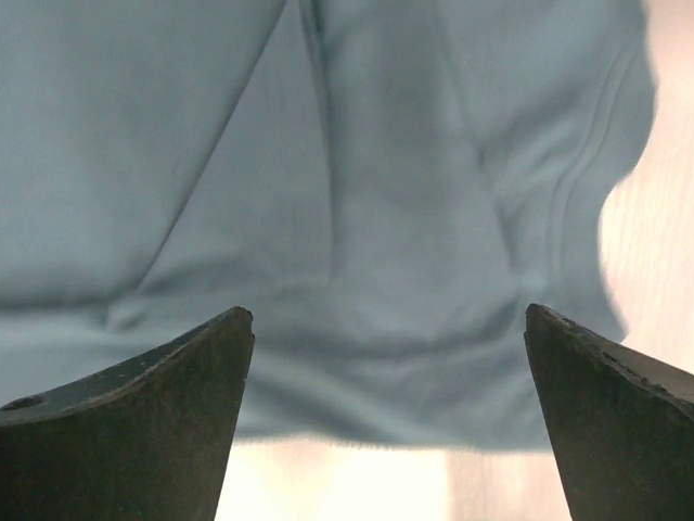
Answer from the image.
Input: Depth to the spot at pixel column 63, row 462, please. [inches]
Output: About 2.7 inches.
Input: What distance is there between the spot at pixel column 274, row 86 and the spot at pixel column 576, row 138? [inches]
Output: It's about 5.9 inches.
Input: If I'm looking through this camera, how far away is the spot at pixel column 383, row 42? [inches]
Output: The depth is 8.6 inches.
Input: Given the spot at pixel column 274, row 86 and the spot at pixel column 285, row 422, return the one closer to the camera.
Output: The spot at pixel column 274, row 86, I think.
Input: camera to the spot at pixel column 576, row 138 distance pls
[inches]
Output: Looks like 8.7 inches.
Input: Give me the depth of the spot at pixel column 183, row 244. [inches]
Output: That's 10.2 inches.
